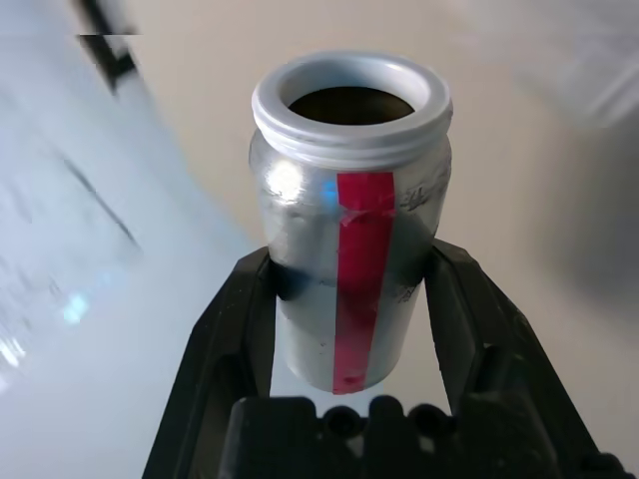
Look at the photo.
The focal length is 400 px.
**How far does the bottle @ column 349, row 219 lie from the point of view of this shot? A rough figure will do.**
roughly 9 centimetres

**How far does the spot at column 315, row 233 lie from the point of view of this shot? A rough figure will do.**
roughly 9 centimetres

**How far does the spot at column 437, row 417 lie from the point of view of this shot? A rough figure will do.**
roughly 6 centimetres

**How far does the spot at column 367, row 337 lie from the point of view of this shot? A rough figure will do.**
roughly 12 centimetres

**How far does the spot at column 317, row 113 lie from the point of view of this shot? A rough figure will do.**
roughly 11 centimetres

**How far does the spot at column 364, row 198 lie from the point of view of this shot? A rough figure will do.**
roughly 8 centimetres

